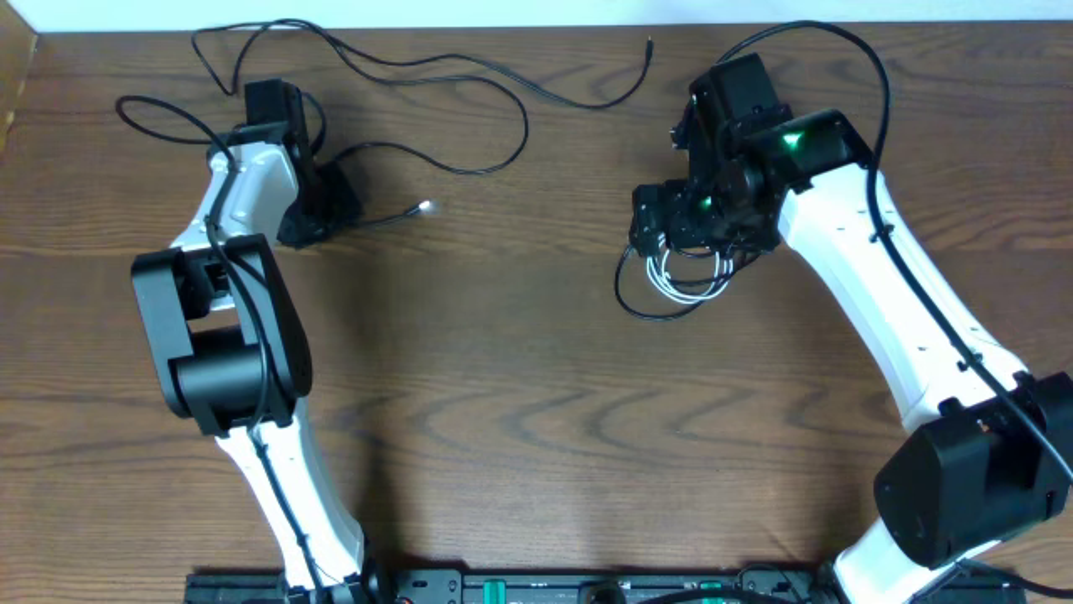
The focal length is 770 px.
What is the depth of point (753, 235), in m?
0.72
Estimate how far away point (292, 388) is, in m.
0.55
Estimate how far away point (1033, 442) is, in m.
0.46
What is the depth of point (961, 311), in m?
0.46
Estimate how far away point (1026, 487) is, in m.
0.46
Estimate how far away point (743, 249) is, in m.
0.73
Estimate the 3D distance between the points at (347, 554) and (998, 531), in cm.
50.3
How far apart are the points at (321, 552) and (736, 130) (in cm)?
49.0
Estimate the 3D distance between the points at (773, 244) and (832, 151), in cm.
22.3
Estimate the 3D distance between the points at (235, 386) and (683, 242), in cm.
39.9
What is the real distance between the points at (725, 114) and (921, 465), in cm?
31.0
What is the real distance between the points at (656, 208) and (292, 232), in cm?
42.7
